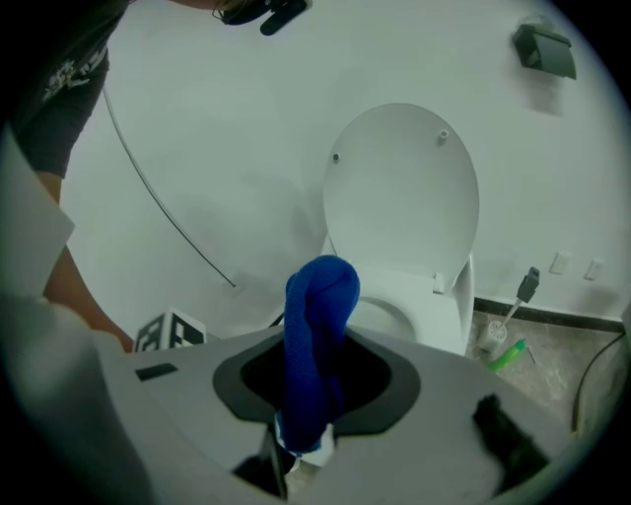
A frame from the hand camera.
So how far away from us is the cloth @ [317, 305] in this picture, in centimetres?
It's roughly 8.2 cm from the lens.
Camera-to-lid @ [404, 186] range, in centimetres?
That's 27.6 cm.
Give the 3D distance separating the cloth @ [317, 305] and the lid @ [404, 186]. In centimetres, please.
I get 31.7 cm.
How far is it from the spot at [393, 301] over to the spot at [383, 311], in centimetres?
That's roughly 9.8 cm.
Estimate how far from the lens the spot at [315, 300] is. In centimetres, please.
Depth: 8.3 cm.
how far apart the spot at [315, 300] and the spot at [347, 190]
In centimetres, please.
That's roughly 34.0 cm.
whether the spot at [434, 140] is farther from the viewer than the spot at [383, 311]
No
